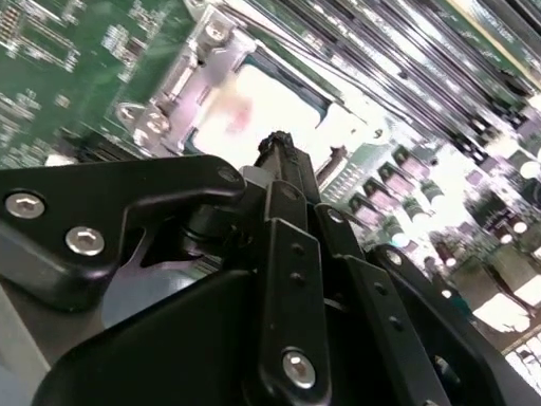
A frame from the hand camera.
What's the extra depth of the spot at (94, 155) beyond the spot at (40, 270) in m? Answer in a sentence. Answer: My estimate is 0.117 m.
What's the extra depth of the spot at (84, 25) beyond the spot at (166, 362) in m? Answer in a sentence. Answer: My estimate is 0.096 m.
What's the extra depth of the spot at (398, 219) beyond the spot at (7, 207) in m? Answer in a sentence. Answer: My estimate is 0.145 m.
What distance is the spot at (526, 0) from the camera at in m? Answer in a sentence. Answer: That's 0.157 m.
